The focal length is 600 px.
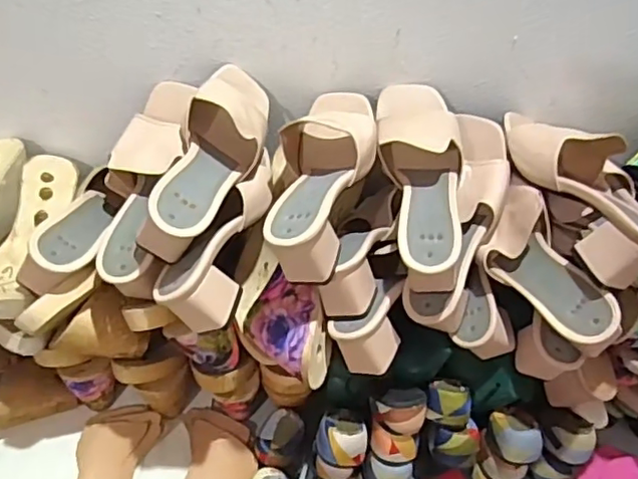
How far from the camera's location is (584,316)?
1.842 ft

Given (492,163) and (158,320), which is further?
(492,163)

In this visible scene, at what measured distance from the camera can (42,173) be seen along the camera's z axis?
69.4cm

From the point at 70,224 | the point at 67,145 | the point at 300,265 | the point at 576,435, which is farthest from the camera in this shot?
the point at 67,145

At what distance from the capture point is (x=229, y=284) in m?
0.557

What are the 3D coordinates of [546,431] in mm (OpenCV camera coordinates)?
(247, 209, 659)

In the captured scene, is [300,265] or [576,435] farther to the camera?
[576,435]

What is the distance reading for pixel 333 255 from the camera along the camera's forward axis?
0.552 metres

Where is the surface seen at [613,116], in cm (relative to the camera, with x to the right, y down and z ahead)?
(34.5, -14.4, 71.1)

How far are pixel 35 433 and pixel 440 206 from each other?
523 millimetres

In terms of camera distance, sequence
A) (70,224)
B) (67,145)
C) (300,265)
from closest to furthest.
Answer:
(300,265) → (70,224) → (67,145)

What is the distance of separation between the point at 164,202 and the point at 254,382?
0.838 feet

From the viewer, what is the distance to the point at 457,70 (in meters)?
0.655

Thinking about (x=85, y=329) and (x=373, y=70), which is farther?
(x=373, y=70)

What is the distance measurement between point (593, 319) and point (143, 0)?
0.532 meters

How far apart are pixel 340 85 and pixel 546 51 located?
0.223 m

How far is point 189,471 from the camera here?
0.672 meters

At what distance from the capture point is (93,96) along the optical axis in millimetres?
669

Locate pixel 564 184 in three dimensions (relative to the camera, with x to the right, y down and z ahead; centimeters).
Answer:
(23.5, -5.3, 58.1)

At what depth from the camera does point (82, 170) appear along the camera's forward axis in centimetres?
72.4

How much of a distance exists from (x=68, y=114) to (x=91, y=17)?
0.125 meters

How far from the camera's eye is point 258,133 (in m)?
0.597

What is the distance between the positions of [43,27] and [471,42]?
1.460 ft
